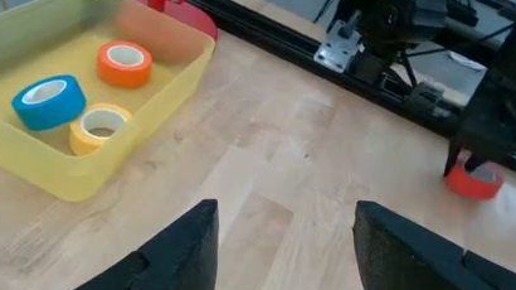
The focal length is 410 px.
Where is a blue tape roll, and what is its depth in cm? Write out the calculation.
Pixel: (48, 104)
Opposite edges: (20, 118), (80, 88)
Apparent size = sqrt((80 - 20)^2 + (118 - 88)^2) = 67 px
Physical size ≈ 5.9 cm
Depth = focal length * physical size / apparent size = 410 * 5.9 / 67 = 36.1 cm
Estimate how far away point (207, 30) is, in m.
0.586
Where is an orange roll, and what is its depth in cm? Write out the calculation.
Pixel: (123, 57)
Opposite edges: (98, 60), (152, 68)
Apparent size = sqrt((152 - 98)^2 + (68 - 60)^2) = 55 px
Physical size ≈ 6.0 cm
Depth = focal length * physical size / apparent size = 410 * 6.0 / 55 = 44.7 cm
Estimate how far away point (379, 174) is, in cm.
50.0
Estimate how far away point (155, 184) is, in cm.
38.9
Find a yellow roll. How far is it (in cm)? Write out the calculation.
Pixel: (105, 117)
Opposite edges: (71, 147), (116, 106)
Apparent size = sqrt((116 - 71)^2 + (147 - 106)^2) = 61 px
Physical size ≈ 6.1 cm
Depth = focal length * physical size / apparent size = 410 * 6.1 / 61 = 41.0 cm
